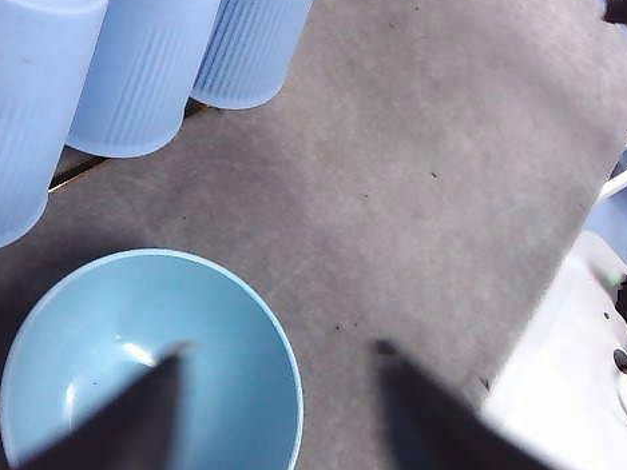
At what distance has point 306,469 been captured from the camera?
1.042ft

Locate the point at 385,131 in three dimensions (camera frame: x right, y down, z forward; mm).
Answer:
(56, -80, 470)

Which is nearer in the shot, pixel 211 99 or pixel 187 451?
pixel 187 451

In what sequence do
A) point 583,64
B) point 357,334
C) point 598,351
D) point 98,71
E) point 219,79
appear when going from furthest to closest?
point 583,64 > point 598,351 > point 357,334 > point 219,79 > point 98,71

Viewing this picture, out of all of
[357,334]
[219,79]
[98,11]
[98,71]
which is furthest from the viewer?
[357,334]

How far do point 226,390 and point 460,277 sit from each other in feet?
0.727

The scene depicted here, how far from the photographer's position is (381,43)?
0.517 metres

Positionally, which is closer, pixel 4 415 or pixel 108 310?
pixel 4 415

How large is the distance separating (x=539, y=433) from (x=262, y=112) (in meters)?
0.282

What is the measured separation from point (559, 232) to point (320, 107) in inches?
9.68

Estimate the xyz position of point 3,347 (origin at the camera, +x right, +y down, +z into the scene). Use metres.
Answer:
(-0.135, 0.049, 0.261)

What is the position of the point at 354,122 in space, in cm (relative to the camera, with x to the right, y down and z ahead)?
(3.1, -8.5, 45.5)

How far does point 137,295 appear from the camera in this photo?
27.0 centimetres

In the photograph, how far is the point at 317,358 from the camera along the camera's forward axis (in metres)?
0.348

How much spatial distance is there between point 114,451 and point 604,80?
30.35 inches

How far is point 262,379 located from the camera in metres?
0.276

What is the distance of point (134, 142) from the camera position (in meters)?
0.276

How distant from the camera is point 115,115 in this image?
257 mm

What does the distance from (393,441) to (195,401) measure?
19.1cm

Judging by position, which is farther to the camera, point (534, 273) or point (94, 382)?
point (534, 273)

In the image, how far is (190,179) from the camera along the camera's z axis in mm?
351

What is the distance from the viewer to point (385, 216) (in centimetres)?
42.9

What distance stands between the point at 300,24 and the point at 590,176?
0.415 meters
